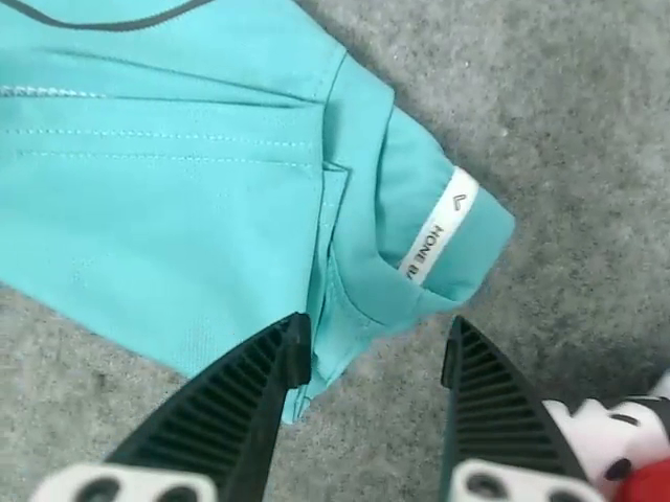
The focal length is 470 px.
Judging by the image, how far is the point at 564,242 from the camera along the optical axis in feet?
0.612

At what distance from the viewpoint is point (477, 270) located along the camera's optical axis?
0.549ft

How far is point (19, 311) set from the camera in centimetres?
16.5

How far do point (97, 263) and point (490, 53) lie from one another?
0.514ft

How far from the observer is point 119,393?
0.574 ft

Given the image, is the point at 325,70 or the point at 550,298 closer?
the point at 325,70

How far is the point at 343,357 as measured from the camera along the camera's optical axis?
0.174 metres

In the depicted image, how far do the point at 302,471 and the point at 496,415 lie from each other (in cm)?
12.4

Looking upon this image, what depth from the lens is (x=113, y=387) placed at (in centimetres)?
17.4

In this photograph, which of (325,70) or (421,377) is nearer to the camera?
(325,70)

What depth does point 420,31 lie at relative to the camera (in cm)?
16.5

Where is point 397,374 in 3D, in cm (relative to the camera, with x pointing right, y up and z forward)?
(2.1, -4.9, 18.8)

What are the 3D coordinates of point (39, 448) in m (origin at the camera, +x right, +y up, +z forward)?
(-0.114, -0.073, 0.175)

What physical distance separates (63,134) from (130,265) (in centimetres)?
4.8

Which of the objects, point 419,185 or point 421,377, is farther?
point 421,377

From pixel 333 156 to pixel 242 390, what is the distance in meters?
0.093

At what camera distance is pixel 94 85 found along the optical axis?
0.155 metres

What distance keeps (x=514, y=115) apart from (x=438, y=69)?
0.033 meters

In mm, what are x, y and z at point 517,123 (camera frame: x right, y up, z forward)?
(64, 47, 175)

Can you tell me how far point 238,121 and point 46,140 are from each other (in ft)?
0.205

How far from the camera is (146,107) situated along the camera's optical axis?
0.517 ft
